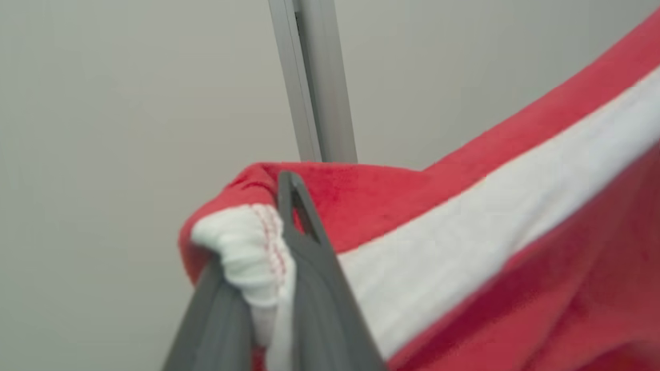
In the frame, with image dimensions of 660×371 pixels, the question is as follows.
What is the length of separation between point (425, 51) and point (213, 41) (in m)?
0.295

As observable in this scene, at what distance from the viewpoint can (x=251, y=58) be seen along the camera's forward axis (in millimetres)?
432

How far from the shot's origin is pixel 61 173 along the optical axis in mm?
363

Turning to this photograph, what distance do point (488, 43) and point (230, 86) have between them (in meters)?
0.397

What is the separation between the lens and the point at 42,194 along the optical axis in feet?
1.176

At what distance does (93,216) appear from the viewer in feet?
1.264

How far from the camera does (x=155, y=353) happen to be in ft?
1.459

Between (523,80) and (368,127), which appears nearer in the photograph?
(368,127)

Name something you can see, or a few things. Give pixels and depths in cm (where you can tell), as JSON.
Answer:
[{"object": "garment", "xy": [530, 298]}, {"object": "grey post", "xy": [314, 41], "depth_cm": 47.3}]

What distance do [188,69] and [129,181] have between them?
138 mm

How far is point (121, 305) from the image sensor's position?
16.40 inches

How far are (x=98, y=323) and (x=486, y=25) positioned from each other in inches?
25.76

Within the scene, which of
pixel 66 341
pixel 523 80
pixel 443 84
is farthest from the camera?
pixel 523 80

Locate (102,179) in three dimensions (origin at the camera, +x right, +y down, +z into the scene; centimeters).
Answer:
(-24.0, -0.7, 38.3)

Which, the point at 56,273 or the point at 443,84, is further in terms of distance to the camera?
the point at 443,84

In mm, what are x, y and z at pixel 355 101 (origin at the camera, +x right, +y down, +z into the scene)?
(32, -111, 517)

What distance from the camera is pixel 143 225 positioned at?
1.352ft

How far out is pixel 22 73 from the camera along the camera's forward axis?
330mm
